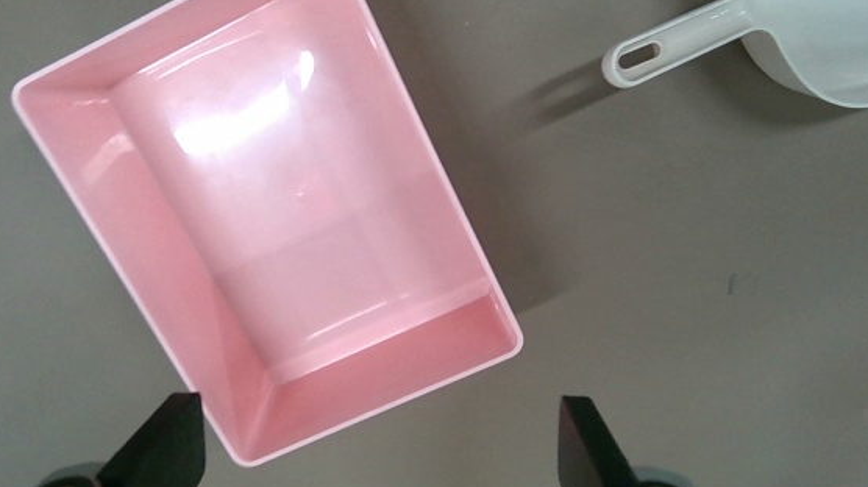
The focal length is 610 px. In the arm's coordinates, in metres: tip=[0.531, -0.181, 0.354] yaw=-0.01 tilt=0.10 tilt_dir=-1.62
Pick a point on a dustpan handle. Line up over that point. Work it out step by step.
Dustpan handle: pixel (717, 24)
Spot straight below the gripper: (408, 196)
Error right in the picture ≈ 0.219 m
Error up in the picture ≈ 0.131 m
Picture right, in the arm's axes = (cos(yaw), sin(yaw)) = (cos(-0.01), sin(-0.01)) = (1.000, -0.010)
Picture up, in the arm's axes = (-sin(yaw), cos(yaw)) = (0.010, 1.000)
Move = error right × picture right + error up × picture up = 0.219 × (1.000, -0.010) + 0.131 × (0.010, 1.000) = (0.220, 0.129) m
Goal = tip + move = (0.531, -0.181) + (0.220, 0.129) = (0.751, -0.052) m
Length of the move = √(0.220² + 0.129²) = 0.255 m
Lined up before moving (within 0.02 m)? 0.255 ≥ 0.02, so no
